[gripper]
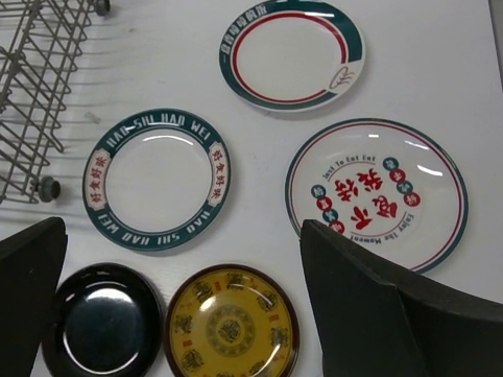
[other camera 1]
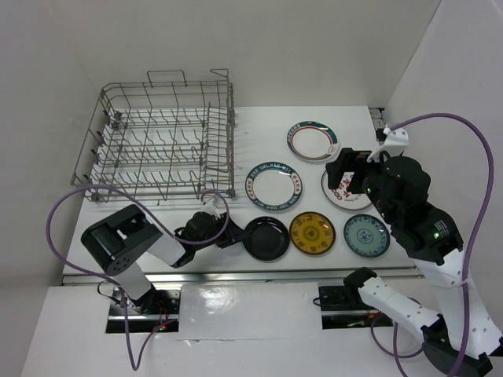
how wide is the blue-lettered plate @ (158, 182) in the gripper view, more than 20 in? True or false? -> False.
